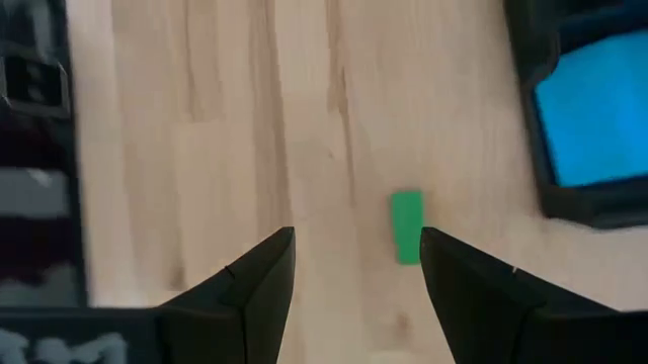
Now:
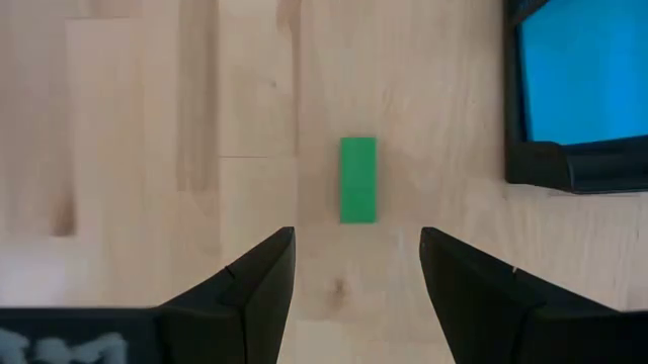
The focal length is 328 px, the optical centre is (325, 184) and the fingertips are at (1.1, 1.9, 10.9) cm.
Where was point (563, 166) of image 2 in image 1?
[580, 201]
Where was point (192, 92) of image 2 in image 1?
[267, 168]
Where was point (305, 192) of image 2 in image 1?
[364, 241]
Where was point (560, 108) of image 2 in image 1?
[582, 153]
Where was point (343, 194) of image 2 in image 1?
[398, 240]
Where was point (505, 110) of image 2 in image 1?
[532, 158]
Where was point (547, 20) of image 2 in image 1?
[560, 83]
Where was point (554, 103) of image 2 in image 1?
[576, 149]
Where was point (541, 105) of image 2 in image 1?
[564, 152]
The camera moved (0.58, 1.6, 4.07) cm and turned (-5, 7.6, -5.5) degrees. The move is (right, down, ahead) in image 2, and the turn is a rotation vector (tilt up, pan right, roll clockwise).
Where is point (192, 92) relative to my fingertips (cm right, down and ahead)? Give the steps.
Same point in image 1: (267, 168)
Lens distortion: small
With the camera's turn undone = (267, 168) rotated by (5, -7.6, 5.5) degrees = (223, 130)
Disparity in y = 130 − 92 = 38 px
Pixels from centre = 130 − 184 = -54 px
Depth = (focal length × move down − pixels from centre × move ahead) / disparity = (328 × 1.6 − (-54) × 4.07) / 38 = (524.8 − (-219.78)) / 38 = 744.58 / 38 = 19.6 cm
Right of the camera = (x − centre x) × depth / focal length = (192 − 325) × 19.6 / 328 = -7.9 cm
Down from the camera = (y − centre y) × depth / focal length = (92 − 184) × 19.6 / 328 = -5.5 cm
Offset = (right, down, depth) − fingertips = (-7.9, -5.5, 19.6) − (1.1, 1.9, 10.9) = (-9.0, -7.4, 8.7) cm
Is that point where the fingertips would close? no
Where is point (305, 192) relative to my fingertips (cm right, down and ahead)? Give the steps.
Same point in image 1: (364, 241)
Lens distortion: small
With the camera's turn undone = (364, 241) rotated by (5, -7.6, 5.5) degrees = (316, 213)
Disparity in y = 213 − 192 = 21 px
Pixels from centre = 213 − 184 = 29 px
Depth = (focal length × move down − pixels from centre × move ahead) / disparity = (328 × 1.6 − 29 × 4.07) / 21 = (524.8 − 118.03) / 21 = 406.77 / 21 = 19.4 cm
Right of the camera = (x − centre x) × depth / focal length = (305 − 325) × 19.4 / 328 = -1.2 cm
Down from the camera = (y − centre y) × depth / focal length = (192 − 184) × 19.4 / 328 = 0.5 cm
Offset = (right, down, depth) − fingertips = (-1.2, 0.5, 19.4) − (1.1, 1.9, 10.9) = (-2.3, -1.4, 8.5) cm
Is that point where the fingertips would close? no
